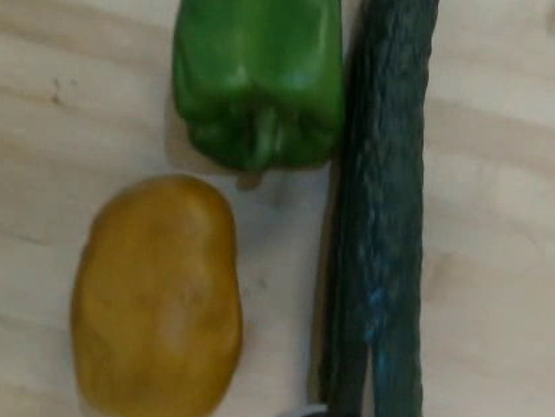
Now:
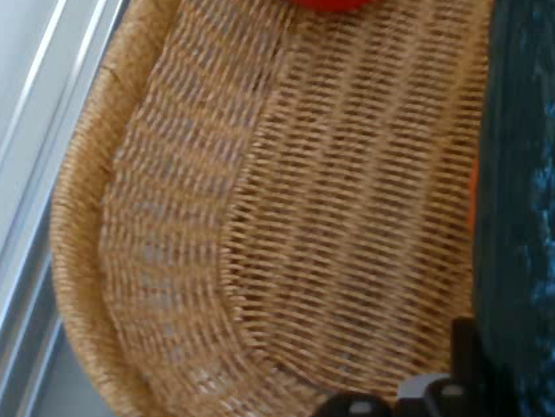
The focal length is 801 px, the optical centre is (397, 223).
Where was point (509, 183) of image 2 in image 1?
moved
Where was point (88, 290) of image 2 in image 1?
out of view
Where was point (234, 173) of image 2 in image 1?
out of view
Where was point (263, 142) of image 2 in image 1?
out of view
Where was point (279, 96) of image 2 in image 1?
out of view
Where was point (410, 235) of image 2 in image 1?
out of view
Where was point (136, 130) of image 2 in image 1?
out of view
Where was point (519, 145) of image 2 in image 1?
moved
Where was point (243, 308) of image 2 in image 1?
out of view
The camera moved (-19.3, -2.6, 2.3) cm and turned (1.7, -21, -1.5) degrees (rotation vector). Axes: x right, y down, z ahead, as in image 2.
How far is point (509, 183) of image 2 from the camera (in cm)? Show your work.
Match in image 1: it moved, so can't triangulate
Depth: about 14.6 cm
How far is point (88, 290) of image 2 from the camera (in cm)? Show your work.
Match in image 1: out of view, so can't triangulate
Depth: about 34.9 cm
